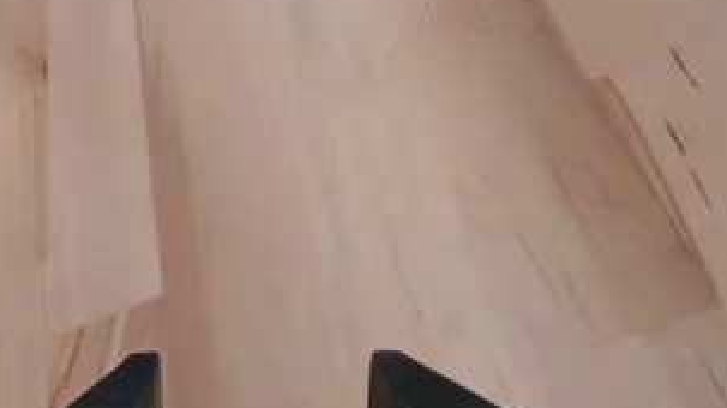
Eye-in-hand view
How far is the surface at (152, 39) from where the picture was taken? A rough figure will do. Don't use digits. Thirty-one centimetres.
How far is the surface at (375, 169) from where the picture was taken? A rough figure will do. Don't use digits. Twenty-four centimetres.
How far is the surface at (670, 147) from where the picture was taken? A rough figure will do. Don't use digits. Twenty-two centimetres.
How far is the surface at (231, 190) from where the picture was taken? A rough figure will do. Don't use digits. Twenty-five centimetres.
